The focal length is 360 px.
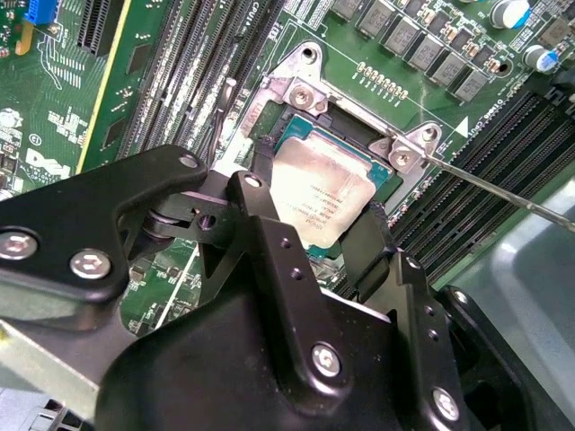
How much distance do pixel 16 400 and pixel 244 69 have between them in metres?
0.241

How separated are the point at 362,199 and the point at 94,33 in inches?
4.40

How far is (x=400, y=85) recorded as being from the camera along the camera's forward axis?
13.1 centimetres

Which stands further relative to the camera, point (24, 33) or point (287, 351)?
point (24, 33)

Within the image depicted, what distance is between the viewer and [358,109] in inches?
5.22

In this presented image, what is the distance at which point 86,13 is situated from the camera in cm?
11.5

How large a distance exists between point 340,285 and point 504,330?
0.074 meters

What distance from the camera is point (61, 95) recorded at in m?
0.139

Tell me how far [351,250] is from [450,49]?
0.080m

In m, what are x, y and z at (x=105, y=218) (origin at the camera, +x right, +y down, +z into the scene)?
(-0.036, 0.001, 0.071)

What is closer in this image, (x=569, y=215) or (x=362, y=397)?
(x=362, y=397)

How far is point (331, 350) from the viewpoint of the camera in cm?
6.4

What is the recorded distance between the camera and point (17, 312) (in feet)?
0.185

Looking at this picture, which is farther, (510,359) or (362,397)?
(510,359)

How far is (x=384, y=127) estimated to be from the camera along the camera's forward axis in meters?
0.133

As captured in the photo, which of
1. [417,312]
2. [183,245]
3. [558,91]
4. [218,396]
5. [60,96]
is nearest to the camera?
[218,396]

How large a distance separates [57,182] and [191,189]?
0.109 feet

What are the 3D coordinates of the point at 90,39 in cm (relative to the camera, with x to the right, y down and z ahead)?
(-6.6, -5.9, 11.9)

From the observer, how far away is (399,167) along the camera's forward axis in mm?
142

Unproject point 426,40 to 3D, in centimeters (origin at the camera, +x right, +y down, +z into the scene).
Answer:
(4.6, -5.7, 11.6)

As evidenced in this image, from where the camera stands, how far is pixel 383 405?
6.8 centimetres

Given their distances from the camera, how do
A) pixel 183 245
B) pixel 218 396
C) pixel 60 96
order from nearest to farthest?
1. pixel 218 396
2. pixel 60 96
3. pixel 183 245

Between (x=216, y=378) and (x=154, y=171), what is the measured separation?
0.055m
